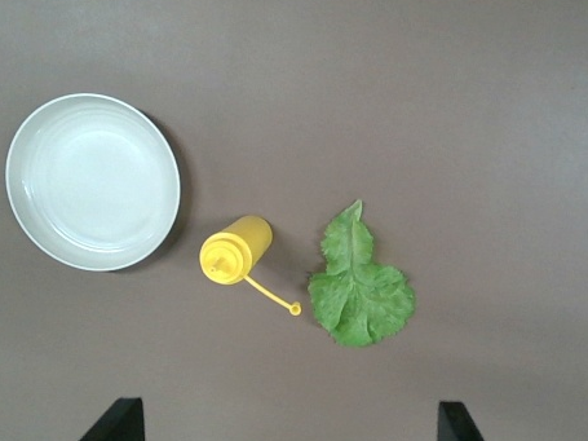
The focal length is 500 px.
Q: If the arm must stay on the far side of the yellow squeeze bottle at (229, 254) from the green lettuce leaf, which side of the yellow squeeze bottle at (229, 254) should it be on, right or left?
A: Left
Q: If the yellow squeeze bottle at (229, 254) were nudged slightly leftward in the image, would it get farther sideways from the green lettuce leaf?
A: Yes
